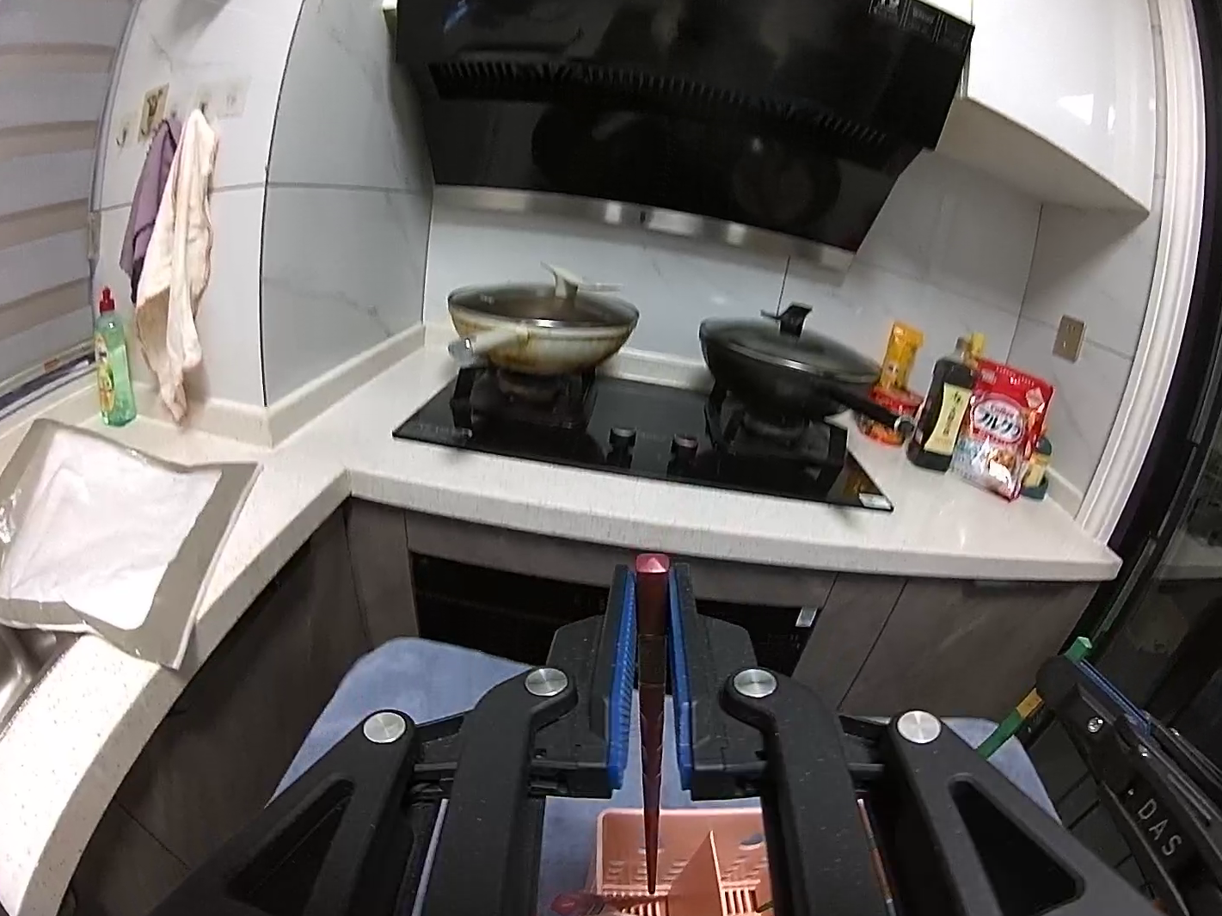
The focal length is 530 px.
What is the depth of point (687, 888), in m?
0.230
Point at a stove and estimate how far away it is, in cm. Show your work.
Pixel: (518, 413)
Edge pixels: (434, 396), (852, 456)
Size in pixels = √((852 - 434)² + (456 - 396)²) = 422 px
True size ≈ 72.1 cm
Distance from the camera = focal length · true size / size in pixels = 530 · 72.1 / 422 = 90.6 cm
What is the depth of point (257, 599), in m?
0.430
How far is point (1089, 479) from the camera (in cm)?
81.6
